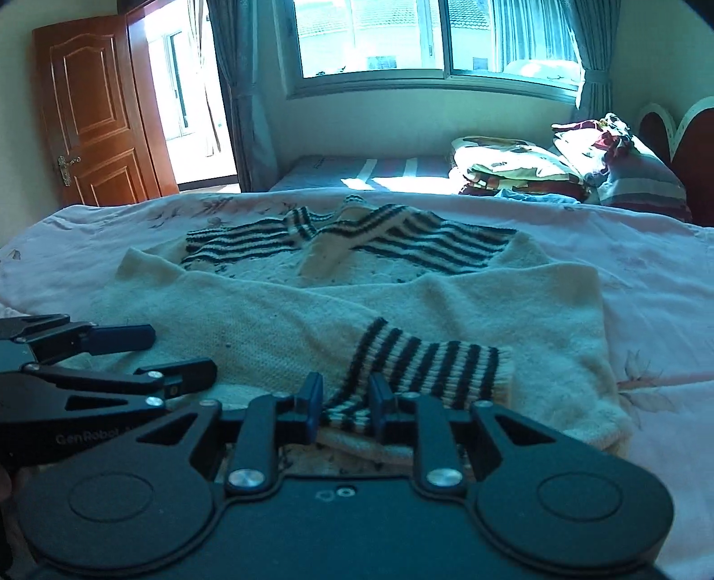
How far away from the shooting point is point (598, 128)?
1.079m

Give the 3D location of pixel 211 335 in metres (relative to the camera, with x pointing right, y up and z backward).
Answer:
(-0.095, -0.029, -0.204)

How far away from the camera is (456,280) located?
23.1 cm

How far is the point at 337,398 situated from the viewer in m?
0.161

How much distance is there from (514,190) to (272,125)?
1.393 m

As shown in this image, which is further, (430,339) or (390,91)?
(390,91)

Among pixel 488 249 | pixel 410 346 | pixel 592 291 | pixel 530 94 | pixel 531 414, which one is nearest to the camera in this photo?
pixel 531 414

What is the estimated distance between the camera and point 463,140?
57.87 inches

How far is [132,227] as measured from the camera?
43.9 centimetres

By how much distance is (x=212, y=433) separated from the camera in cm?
7.5

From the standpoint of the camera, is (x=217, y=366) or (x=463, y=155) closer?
(x=217, y=366)

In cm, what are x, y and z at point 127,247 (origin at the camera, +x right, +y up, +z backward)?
(-31.5, 6.2, -38.1)

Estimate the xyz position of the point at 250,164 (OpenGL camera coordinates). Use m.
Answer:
(-0.600, 0.720, -1.752)

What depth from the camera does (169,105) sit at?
3.190 metres

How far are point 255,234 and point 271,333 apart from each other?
169mm

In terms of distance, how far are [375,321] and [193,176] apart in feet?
12.176

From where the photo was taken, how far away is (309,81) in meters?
1.641

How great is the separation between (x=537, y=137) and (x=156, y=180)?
100.66 inches

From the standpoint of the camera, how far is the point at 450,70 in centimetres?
148.0

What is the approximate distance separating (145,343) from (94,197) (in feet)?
7.066

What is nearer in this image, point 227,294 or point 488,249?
point 227,294

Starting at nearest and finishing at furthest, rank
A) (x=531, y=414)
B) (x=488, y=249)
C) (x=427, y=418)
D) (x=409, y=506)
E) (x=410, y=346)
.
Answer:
(x=409, y=506)
(x=427, y=418)
(x=531, y=414)
(x=410, y=346)
(x=488, y=249)

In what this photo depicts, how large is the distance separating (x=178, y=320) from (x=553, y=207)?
396mm
